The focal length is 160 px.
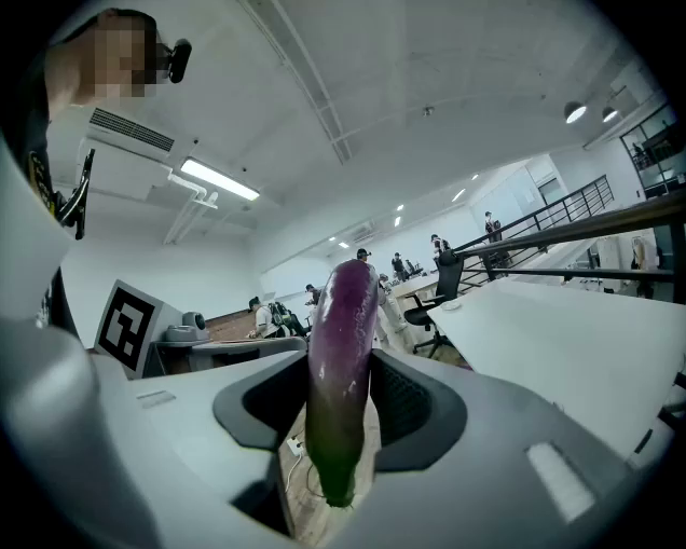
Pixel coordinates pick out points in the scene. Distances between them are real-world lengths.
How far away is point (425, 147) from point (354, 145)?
4.616 ft

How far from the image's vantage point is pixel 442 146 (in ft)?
7.984

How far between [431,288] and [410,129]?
10.339 ft

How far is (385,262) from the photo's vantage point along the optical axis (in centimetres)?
673.8

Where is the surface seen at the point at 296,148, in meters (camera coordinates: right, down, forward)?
(-0.763, -2.055, 2.213)

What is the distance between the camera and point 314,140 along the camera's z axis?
220.3 cm

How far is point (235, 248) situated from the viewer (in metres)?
3.322

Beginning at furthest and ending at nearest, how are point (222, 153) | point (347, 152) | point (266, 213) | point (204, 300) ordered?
point (266, 213)
point (347, 152)
point (204, 300)
point (222, 153)

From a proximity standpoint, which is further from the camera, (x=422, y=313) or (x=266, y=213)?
(x=266, y=213)

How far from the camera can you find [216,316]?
2.507m

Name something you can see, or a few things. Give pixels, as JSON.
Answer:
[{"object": "eggplant", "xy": [343, 366]}]

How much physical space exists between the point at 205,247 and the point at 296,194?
85.59 inches

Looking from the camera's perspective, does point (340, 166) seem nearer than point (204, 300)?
No

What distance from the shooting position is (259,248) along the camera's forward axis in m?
3.597

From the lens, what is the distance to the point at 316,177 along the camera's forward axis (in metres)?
3.122

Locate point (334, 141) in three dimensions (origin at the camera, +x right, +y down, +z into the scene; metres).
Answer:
(-0.114, -1.874, 1.929)

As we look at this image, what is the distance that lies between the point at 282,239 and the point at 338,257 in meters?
3.518

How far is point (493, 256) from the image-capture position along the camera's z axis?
2685 millimetres
